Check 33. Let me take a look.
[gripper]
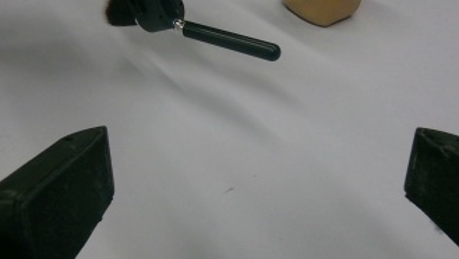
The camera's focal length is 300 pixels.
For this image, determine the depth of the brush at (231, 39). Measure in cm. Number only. 20.8
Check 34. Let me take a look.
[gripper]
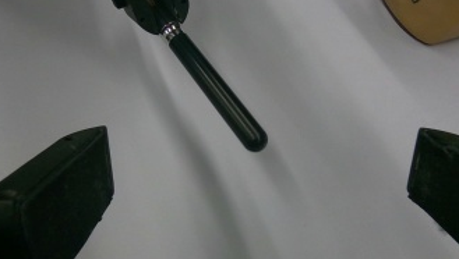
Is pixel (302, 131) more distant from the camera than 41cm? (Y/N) N
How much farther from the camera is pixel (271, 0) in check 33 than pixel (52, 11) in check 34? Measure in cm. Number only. 10.9
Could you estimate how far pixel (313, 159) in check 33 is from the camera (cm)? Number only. 20.5
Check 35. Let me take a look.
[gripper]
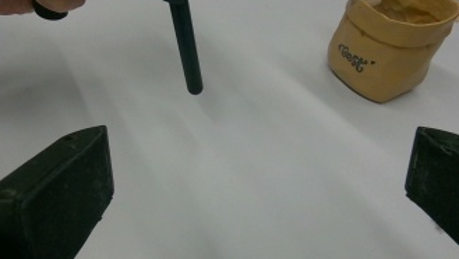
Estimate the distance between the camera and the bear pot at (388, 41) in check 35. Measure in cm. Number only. 21.7
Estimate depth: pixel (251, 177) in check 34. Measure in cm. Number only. 17.7
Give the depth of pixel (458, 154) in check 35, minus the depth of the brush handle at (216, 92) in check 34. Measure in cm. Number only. -8.2
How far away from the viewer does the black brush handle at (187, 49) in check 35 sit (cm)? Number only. 19.6
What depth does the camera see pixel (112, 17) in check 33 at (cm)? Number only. 23.7
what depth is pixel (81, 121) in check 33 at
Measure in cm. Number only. 22.9
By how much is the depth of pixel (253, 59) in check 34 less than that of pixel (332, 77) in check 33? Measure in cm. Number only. 4.5
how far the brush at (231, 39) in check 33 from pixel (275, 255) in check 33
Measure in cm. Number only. 13.9
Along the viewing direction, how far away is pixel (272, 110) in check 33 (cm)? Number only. 23.4
